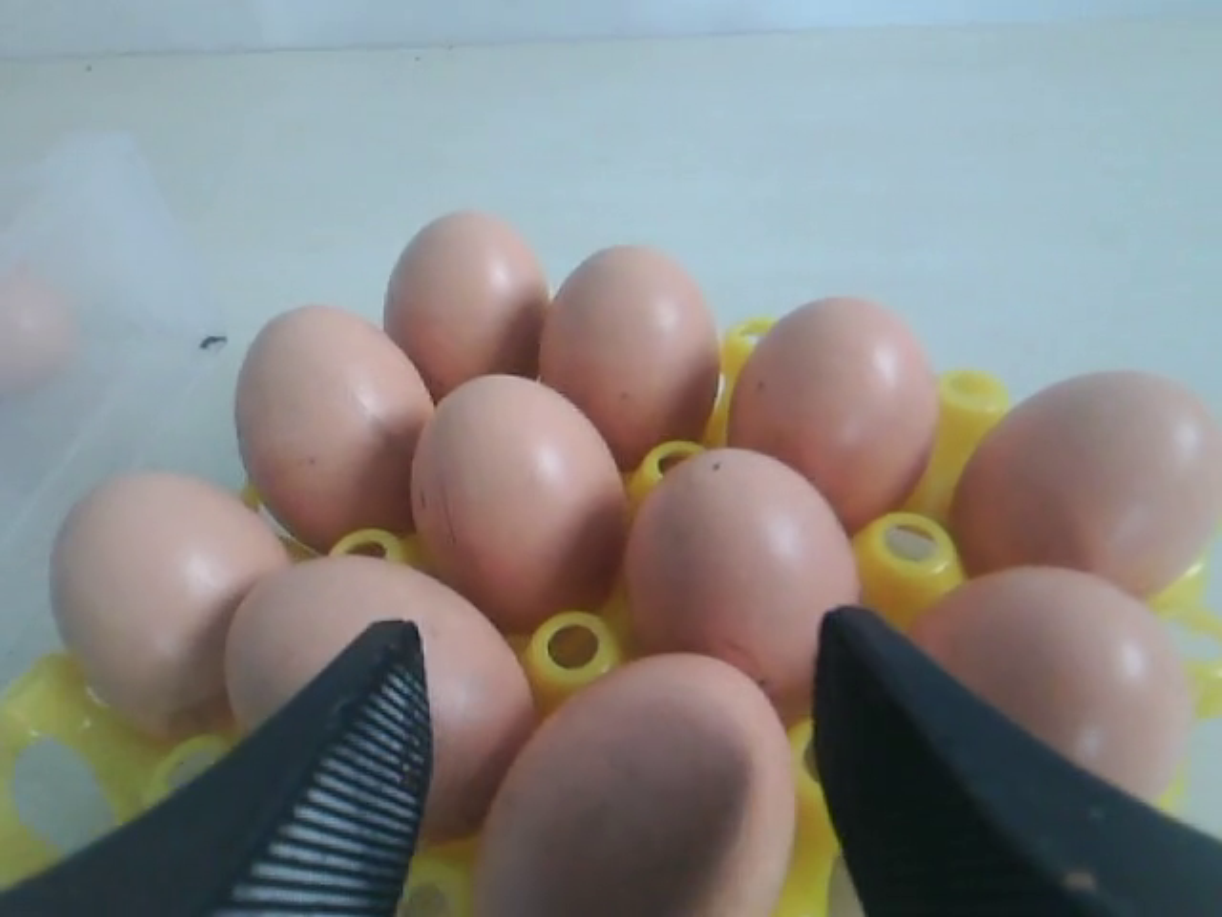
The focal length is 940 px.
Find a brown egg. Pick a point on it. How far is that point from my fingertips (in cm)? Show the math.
Where the fingertips would meet: at (621, 686), depth ≈ 12.0 cm
Brown egg: at (642, 814), depth ≈ 12.6 cm
Ahead = object depth − fingertip depth = 12.6 − 12.0 = 0.6 cm
Right of the fingertips ≈ 0.3 cm
Down from the fingertips ≈ 1.9 cm
Straight-line distance = √(ahead² + right² + down²) = √(0.6² + 0.3² + 1.9²) = 2.0 cm
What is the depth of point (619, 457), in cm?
21.1
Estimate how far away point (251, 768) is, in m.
0.083
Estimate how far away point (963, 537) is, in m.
0.188
